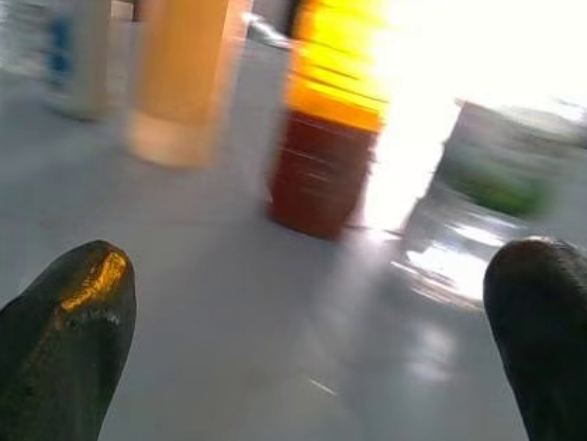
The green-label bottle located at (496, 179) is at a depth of 10in.
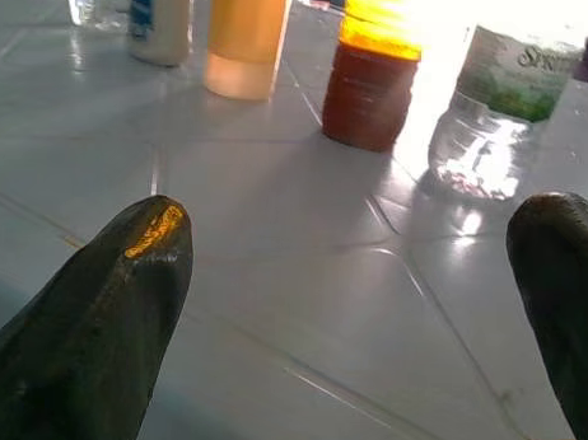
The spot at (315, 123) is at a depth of 15in.
